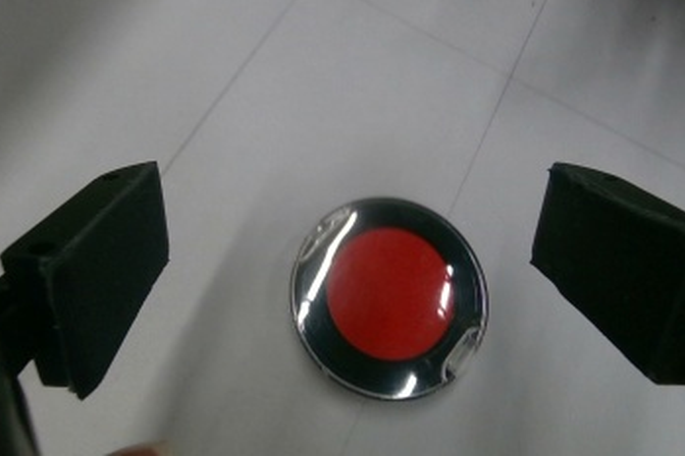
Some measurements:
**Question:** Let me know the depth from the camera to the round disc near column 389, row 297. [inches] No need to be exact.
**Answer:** 5 in

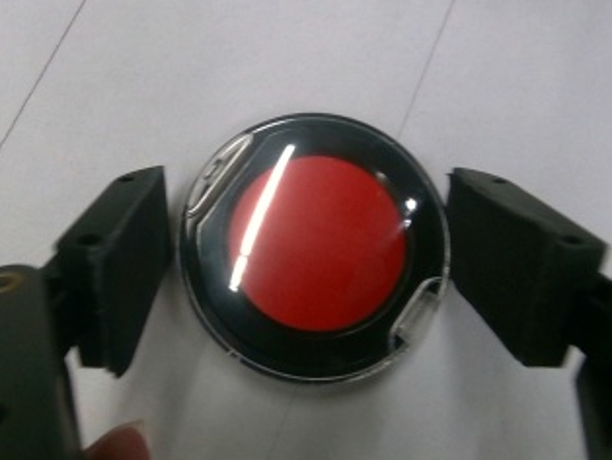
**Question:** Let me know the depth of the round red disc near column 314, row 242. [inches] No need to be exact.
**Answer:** 4 in

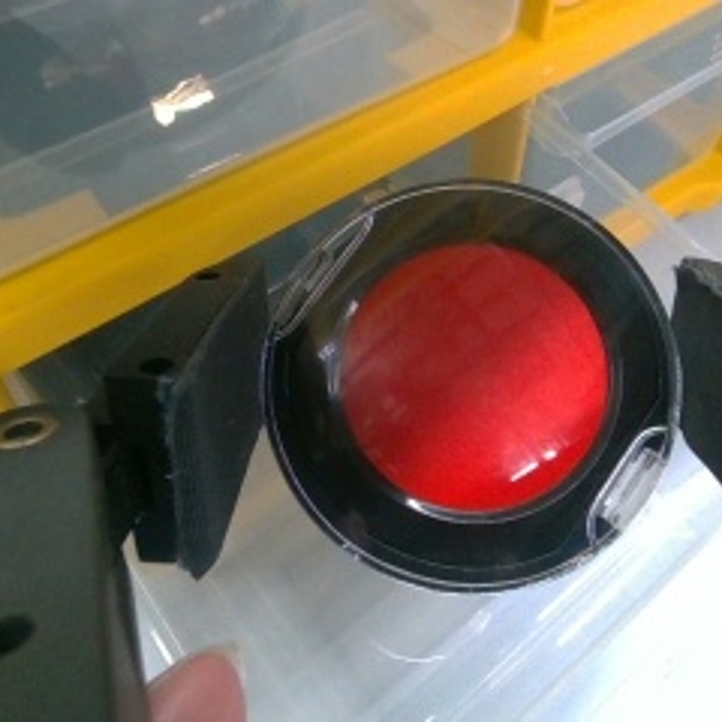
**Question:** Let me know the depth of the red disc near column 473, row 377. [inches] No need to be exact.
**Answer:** 4 in

